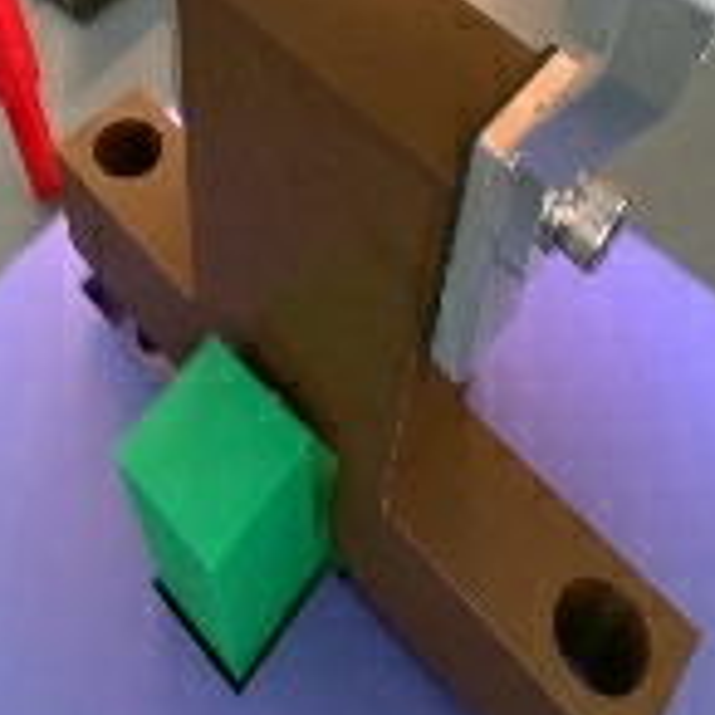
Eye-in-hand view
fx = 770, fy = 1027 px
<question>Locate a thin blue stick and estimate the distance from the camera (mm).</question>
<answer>Thin blue stick not visible</answer>
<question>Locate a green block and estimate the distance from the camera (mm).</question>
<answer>(227, 492), 155 millimetres</answer>
